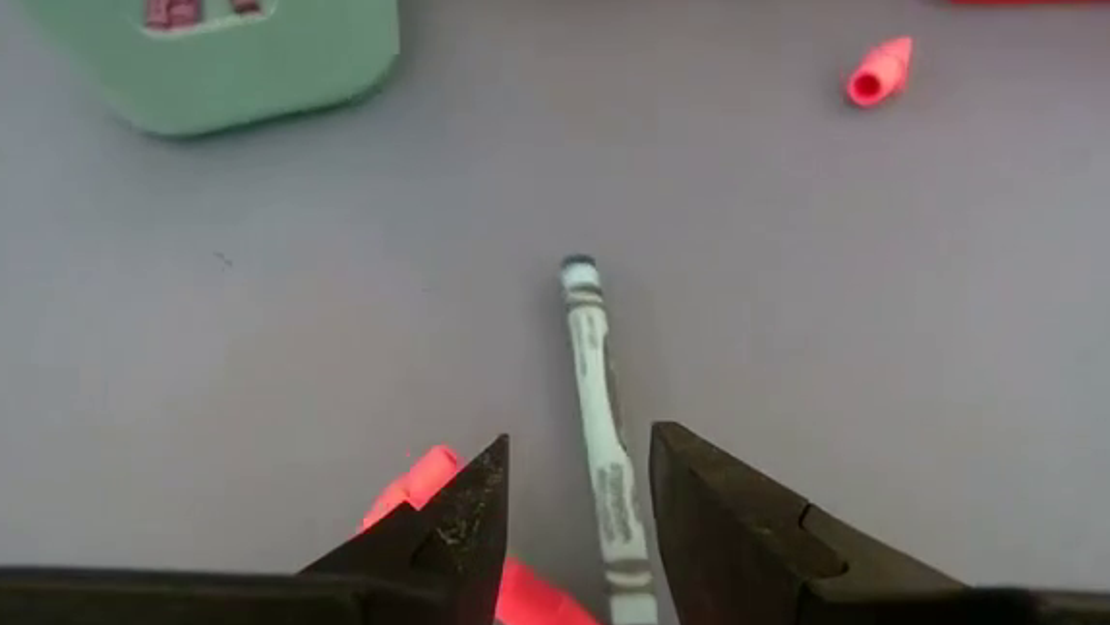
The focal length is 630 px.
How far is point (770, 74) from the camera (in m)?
0.185
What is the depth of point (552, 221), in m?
0.162
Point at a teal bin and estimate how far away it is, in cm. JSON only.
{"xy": [213, 76], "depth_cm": 16.5}
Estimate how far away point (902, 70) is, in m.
0.169
